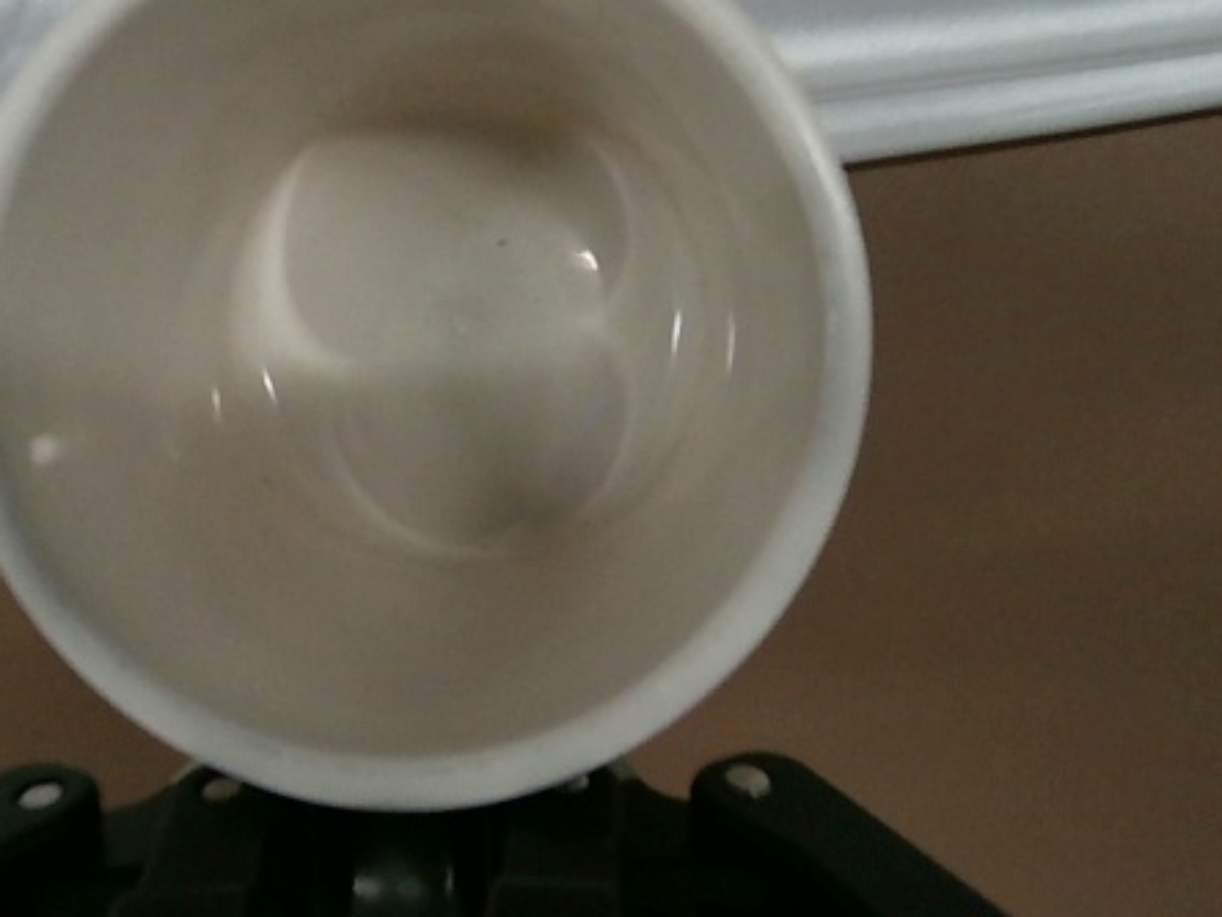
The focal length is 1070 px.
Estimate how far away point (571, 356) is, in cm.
18.3
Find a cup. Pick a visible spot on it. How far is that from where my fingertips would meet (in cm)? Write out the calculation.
Where the fingertips would meet: at (420, 692), depth: about 16.4 cm
Cup: at (408, 307), depth: about 18.4 cm
Forward = object depth - fingertip depth = 18.4 - 16.4 = 2.0 cm
Right of the fingertips: about -0.3 cm
Down from the fingertips: about -5.9 cm
Straight-line distance = sqrt(forward^2 + right^2 + down^2) = sqrt(2.0^2 + (-0.3)^2 + (-5.9)^2) = 6.2 cm
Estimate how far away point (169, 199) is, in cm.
15.2
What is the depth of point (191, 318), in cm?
17.1
